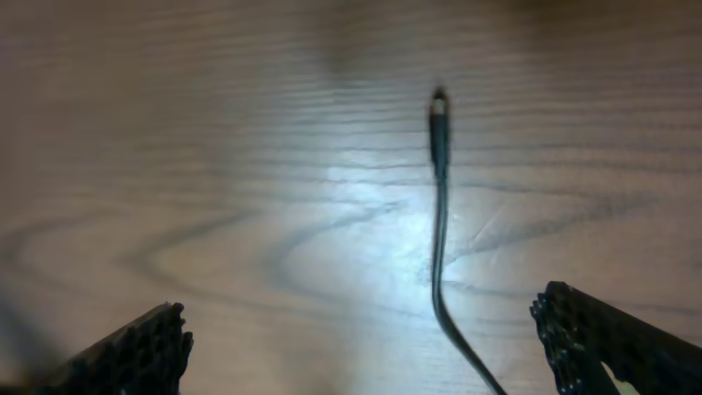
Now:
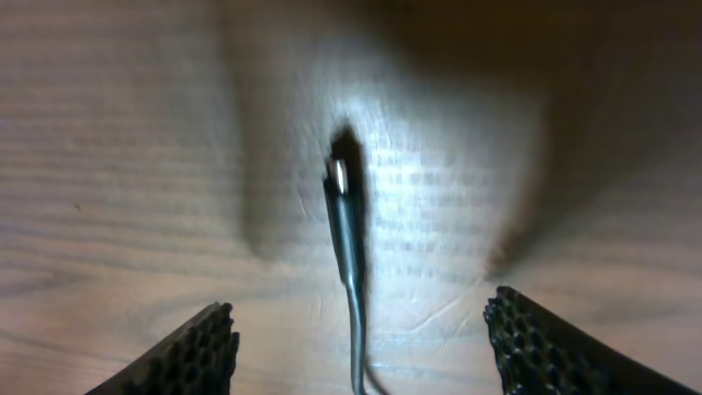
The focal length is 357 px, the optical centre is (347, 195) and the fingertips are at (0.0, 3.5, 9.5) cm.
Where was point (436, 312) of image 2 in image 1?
[482, 227]
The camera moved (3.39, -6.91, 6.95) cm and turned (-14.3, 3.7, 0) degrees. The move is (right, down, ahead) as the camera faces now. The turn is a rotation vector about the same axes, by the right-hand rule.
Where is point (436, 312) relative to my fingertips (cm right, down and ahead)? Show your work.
In image 1: (482, 227)
Lens distortion: small
Without the rotation = (482, 227) rotated by (14.3, -3.7, 0) degrees = (457, 138)
Parallax in y = 138 - 312 = -174 px
Pixels from centre = 138 - 195 = -57 px
Depth = (focal length * move down - pixels from centre * move ahead) / parallax = (357 * (-6.91) - (-57) * 6.95) / (-174) = (-2466.87 - (-396.15)) / (-174) = -2070.72 / (-174) = 11.9 cm
Right of the camera = (x - centre x) * depth / focal length = (436 - 347) * 11.9 / 357 = 3.0 cm
Down from the camera = (y - centre y) * depth / focal length = (312 - 195) * 11.9 / 357 = 3.9 cm
Offset = (right, down, depth) - fingertips = (3.0, 3.9, 11.9) - (0.0, 3.5, 9.5) = (3.0, 0.4, 2.4) cm
Between the fingers? no
